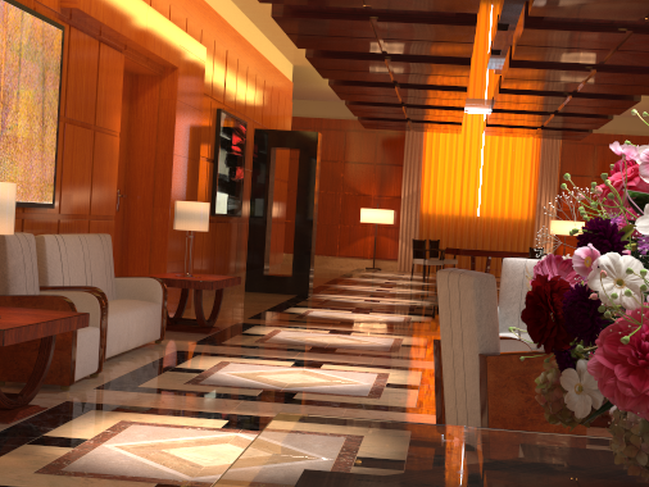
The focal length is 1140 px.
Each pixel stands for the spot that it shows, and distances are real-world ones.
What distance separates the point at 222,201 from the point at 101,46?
5.74 m

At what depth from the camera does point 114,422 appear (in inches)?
246

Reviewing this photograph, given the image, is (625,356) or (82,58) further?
(82,58)

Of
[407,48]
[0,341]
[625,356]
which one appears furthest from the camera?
[407,48]

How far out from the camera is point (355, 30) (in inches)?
492

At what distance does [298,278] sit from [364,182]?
1174 centimetres

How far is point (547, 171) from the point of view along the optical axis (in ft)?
92.2

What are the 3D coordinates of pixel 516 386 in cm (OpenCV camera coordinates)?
(93, 70, 550)

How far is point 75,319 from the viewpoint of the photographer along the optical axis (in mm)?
6589

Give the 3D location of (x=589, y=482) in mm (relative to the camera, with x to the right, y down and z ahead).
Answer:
(467, 422, 1991)

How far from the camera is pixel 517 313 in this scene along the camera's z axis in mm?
8940

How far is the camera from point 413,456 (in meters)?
2.12

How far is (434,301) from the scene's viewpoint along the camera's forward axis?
58.2ft

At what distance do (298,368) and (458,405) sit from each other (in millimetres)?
3170

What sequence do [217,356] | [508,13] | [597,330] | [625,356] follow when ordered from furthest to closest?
1. [508,13]
2. [217,356]
3. [597,330]
4. [625,356]

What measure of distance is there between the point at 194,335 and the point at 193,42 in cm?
388

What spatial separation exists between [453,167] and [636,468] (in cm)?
2716

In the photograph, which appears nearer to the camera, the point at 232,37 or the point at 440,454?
the point at 440,454

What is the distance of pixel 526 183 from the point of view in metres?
28.2

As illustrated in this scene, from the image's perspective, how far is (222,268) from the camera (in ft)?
53.9

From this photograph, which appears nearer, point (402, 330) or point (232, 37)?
point (402, 330)

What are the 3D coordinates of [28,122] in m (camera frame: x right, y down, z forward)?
(-2.19, -0.90, 8.48)

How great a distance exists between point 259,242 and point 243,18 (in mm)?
3373
